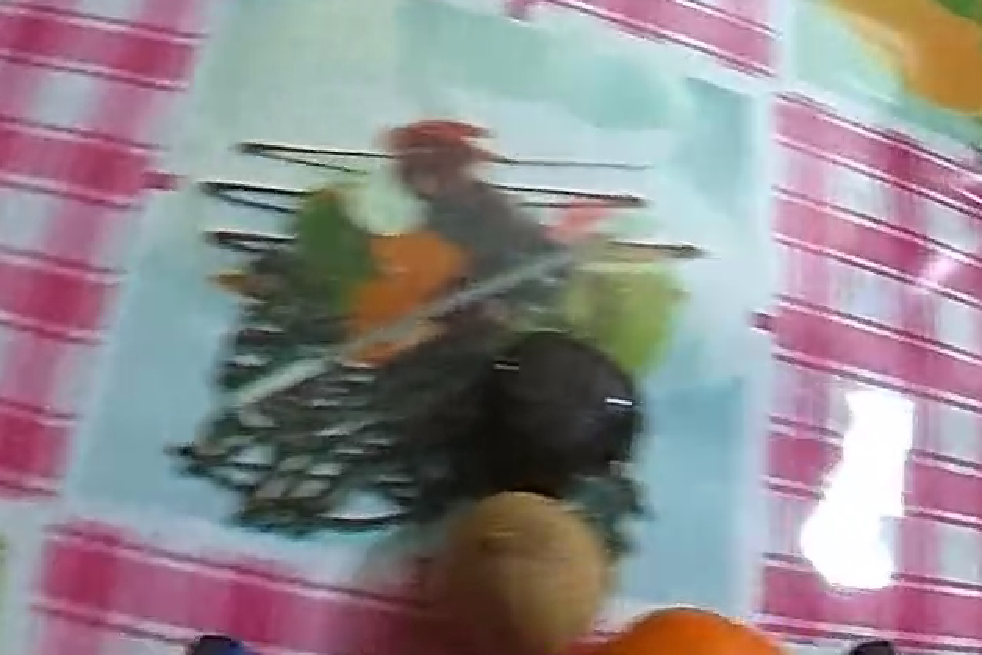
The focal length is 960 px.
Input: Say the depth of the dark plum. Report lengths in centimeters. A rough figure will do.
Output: 15 centimetres
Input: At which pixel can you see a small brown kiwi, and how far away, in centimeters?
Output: (516,577), 14 centimetres
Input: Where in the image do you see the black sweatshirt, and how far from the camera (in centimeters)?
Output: I can't find the black sweatshirt in this picture.
